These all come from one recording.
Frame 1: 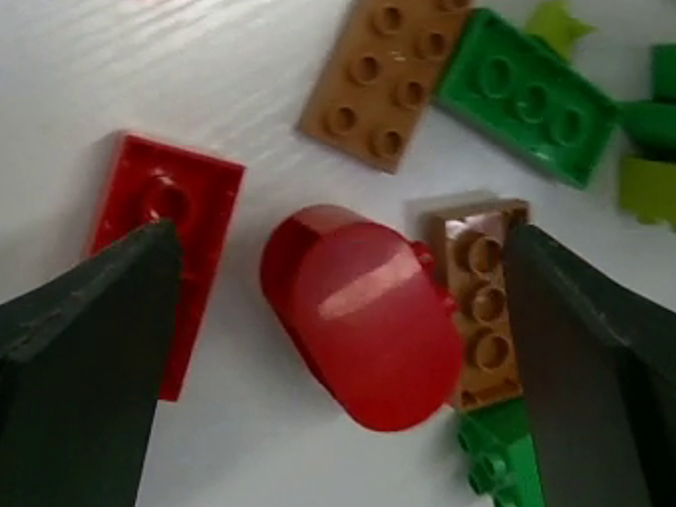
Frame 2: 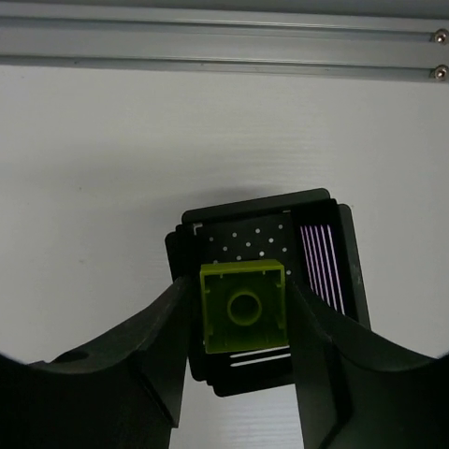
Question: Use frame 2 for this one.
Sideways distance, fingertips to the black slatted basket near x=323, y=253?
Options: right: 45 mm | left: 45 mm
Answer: right: 45 mm

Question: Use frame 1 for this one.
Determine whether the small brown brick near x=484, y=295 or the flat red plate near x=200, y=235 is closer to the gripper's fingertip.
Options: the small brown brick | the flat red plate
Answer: the flat red plate

